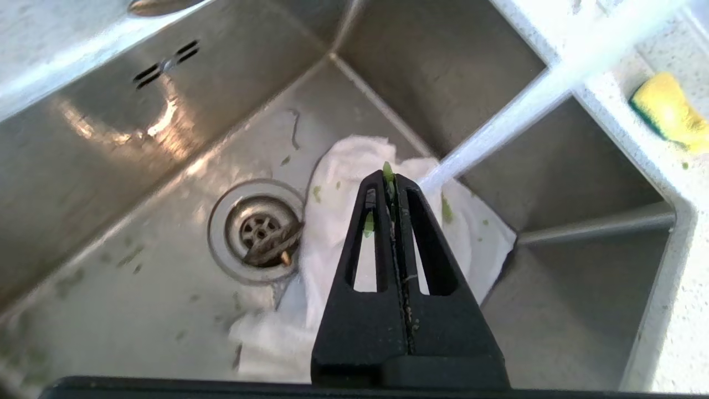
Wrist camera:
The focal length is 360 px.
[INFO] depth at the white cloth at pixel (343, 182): 447 millimetres
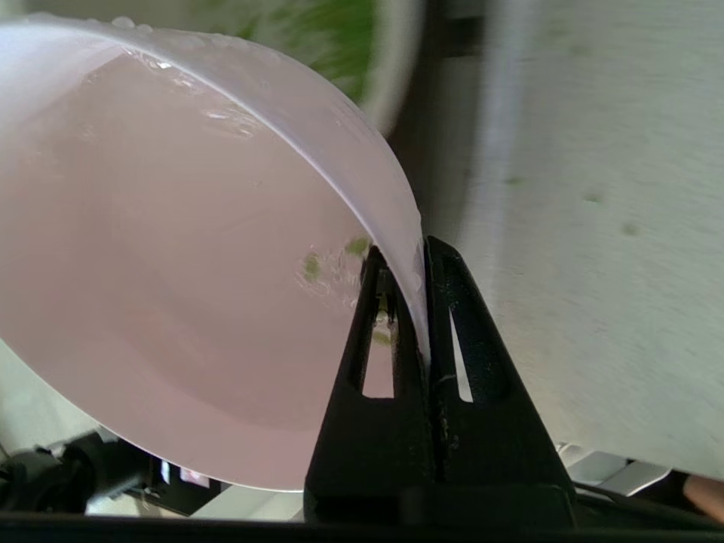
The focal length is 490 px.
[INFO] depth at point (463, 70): 336 millimetres
